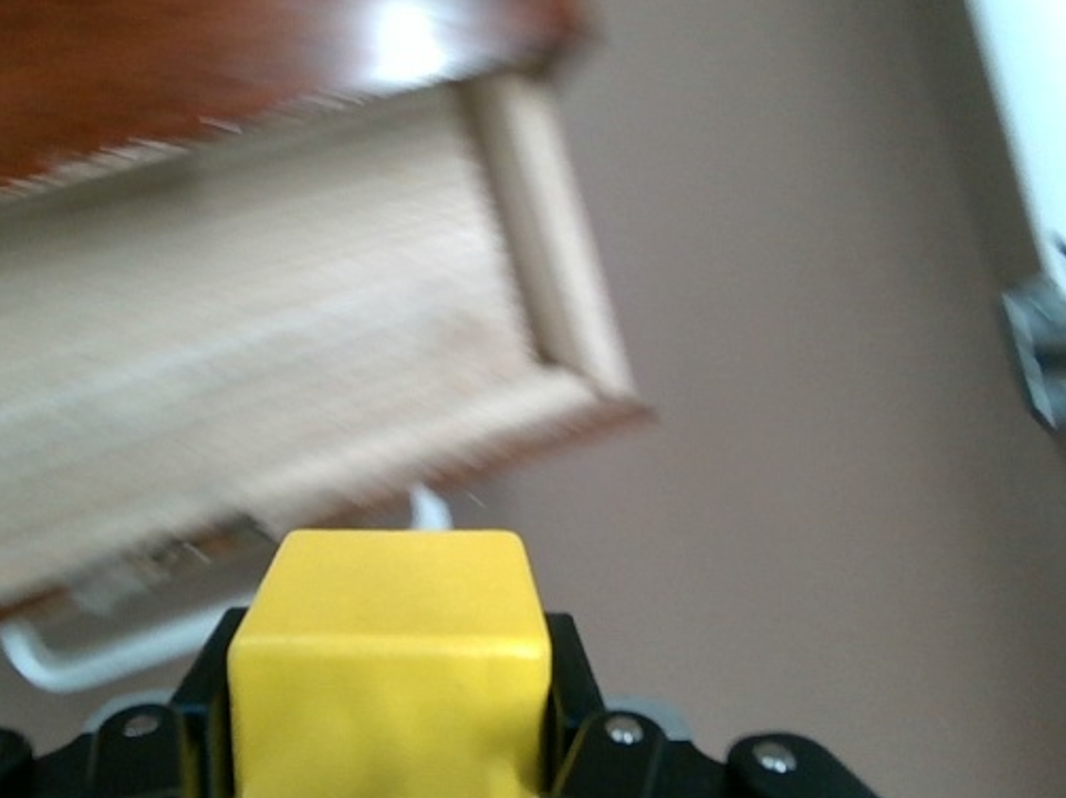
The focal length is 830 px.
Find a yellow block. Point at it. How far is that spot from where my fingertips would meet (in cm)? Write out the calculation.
Where the fingertips would meet: at (405, 656), depth ~ 16.4 cm
Yellow block: at (391, 650), depth ~ 13.0 cm
Ahead = object depth - fingertip depth = 13.0 - 16.4 = -3.4 cm
Right of the fingertips ~ 0.0 cm
Down from the fingertips ~ -1.3 cm
Total distance = sqrt(ahead**2 + right**2 + down**2) = sqrt((-3.4)**2 + 0.0**2 + (-1.3)**2) = 3.6 cm
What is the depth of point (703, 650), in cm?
49.4
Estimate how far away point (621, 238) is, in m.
0.488
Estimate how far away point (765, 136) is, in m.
0.505
